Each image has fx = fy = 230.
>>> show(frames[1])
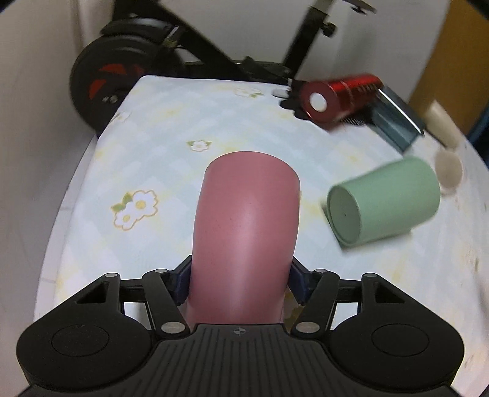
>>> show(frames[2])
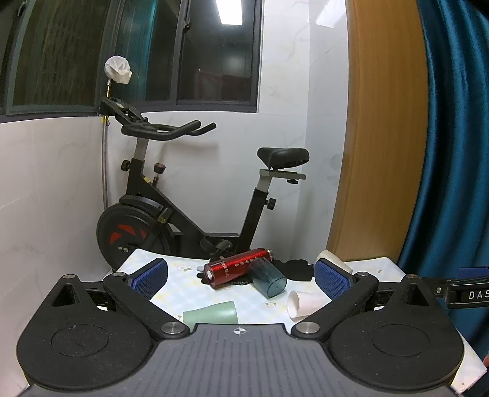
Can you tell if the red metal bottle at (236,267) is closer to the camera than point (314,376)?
No.

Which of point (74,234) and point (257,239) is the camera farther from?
Point (257,239), it's more distant.

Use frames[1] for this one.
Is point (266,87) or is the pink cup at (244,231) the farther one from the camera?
Point (266,87) is the farther one.

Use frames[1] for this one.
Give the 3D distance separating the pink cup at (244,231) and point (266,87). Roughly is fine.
I'd say 12 inches.

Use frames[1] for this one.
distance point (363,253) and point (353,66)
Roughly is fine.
roughly 34 inches

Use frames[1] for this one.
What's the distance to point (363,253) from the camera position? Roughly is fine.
About 7 inches from the camera.

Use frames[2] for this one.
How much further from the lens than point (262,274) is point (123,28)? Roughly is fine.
Looks like 18 inches.

